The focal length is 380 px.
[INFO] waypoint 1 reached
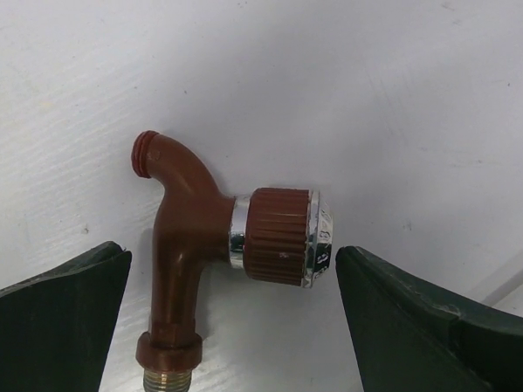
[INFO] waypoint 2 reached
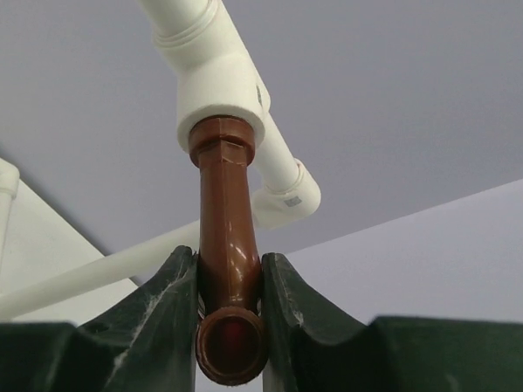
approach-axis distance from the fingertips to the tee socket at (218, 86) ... 50 millimeters
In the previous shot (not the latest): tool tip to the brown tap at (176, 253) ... 22 millimeters
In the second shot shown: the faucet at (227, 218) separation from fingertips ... 25 millimeters
